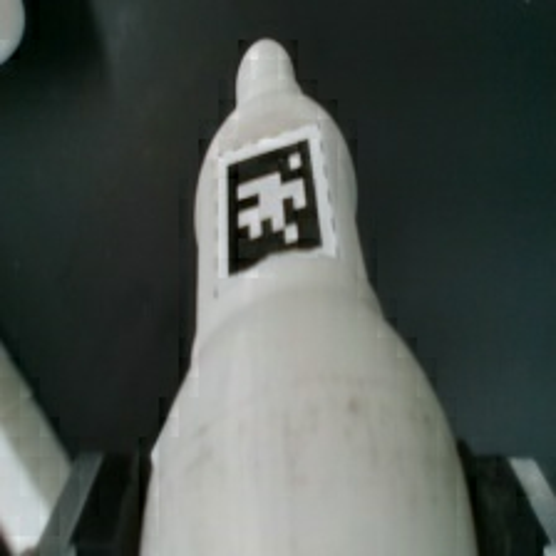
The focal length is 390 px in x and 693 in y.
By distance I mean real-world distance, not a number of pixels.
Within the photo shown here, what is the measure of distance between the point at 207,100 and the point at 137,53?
4.2 centimetres

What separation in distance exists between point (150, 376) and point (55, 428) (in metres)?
0.06

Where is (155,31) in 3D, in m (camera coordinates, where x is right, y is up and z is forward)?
(-0.071, 0.077, 0.221)

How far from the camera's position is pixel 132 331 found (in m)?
0.22

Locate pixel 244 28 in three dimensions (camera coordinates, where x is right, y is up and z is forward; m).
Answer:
(-0.021, 0.077, 0.220)

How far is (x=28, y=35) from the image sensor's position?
8.73 inches

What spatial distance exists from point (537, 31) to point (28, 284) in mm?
296

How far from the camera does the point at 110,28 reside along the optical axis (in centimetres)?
22.2

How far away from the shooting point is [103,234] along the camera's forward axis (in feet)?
0.73

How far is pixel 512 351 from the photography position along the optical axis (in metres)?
0.22

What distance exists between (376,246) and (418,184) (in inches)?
1.19

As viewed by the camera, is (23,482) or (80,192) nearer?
(23,482)

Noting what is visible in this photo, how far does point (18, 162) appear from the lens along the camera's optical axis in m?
0.22

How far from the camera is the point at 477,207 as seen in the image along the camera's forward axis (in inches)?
8.61

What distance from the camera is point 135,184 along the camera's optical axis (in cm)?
22.2

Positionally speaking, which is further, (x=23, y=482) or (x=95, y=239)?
(x=95, y=239)

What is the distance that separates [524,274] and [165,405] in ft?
0.68

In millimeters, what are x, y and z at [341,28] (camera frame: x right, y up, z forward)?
(33, 77, 219)

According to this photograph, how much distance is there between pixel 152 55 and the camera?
221mm
